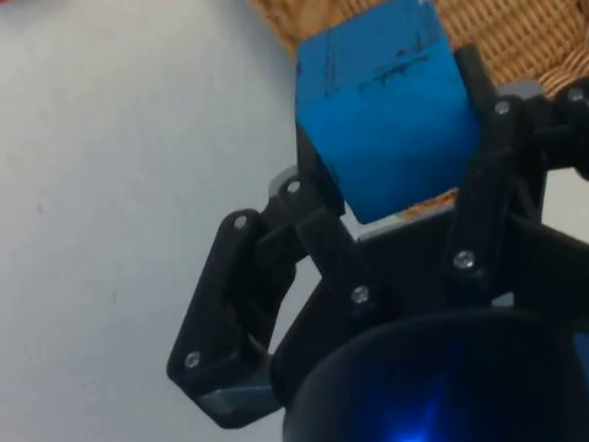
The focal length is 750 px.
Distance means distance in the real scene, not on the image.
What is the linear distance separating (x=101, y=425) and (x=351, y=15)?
0.39 meters

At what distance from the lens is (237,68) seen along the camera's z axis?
0.48 metres

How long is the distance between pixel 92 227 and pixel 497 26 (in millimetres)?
305

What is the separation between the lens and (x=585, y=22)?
47.1 centimetres

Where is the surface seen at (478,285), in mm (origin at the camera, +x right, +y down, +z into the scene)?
(33, 11, 132)

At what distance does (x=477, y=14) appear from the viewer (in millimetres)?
462

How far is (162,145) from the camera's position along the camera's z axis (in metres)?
0.51

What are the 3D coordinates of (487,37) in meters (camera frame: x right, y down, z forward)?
(0.121, -0.115, 0.468)

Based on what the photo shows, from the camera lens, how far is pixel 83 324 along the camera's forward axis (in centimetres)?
57.2

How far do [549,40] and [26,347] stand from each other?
436mm

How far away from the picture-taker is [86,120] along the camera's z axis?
0.50 metres

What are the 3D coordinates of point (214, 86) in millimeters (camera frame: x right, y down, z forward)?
(-52, -88, 490)

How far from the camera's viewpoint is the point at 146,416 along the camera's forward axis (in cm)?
61.9

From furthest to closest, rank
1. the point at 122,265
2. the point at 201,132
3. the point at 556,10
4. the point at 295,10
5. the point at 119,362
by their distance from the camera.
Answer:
the point at 119,362, the point at 122,265, the point at 201,132, the point at 556,10, the point at 295,10

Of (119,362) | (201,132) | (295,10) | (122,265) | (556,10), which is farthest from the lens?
(119,362)

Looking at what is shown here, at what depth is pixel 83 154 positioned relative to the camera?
508mm

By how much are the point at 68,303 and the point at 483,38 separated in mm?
350

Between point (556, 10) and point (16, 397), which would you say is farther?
point (16, 397)

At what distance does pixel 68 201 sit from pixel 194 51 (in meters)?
0.14

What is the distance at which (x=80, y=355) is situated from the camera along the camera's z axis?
23.07 inches

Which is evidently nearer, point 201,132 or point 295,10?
point 295,10

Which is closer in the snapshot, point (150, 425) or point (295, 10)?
point (295, 10)

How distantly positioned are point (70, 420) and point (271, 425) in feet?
0.53
